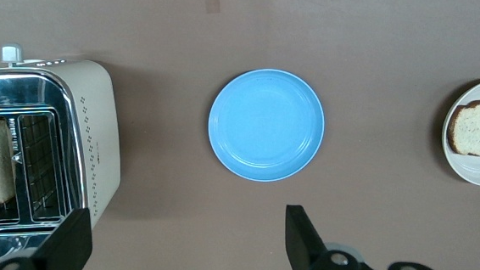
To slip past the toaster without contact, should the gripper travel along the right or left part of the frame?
Right.
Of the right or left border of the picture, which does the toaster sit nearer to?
Left.
